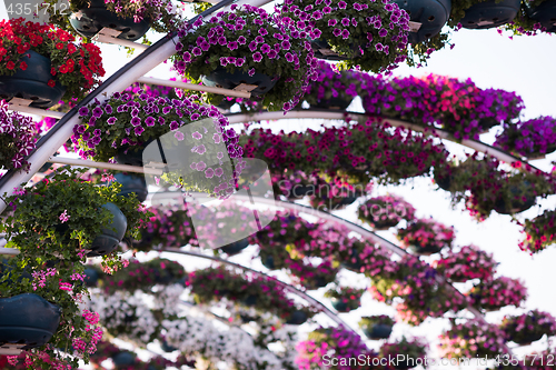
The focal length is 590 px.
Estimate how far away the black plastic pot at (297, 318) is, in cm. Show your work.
Opposite edges: (286, 323), (306, 312)
Physical span ≈ 39.0 cm
Span in pixels = sqrt((306 - 286)^2 + (323 - 312)^2) = 23 px
Depth = focal length * physical span / span in pixels = 590 * 39.0 / 23 = 1000.4 cm
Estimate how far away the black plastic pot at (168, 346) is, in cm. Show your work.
Opposite edges: (160, 340), (175, 350)
Physical span ≈ 32.5 cm
Span in pixels = sqrt((175 - 160)^2 + (350 - 340)^2) = 18 px
Depth = focal length * physical span / span in pixels = 590 * 32.5 / 18 = 1065.3 cm
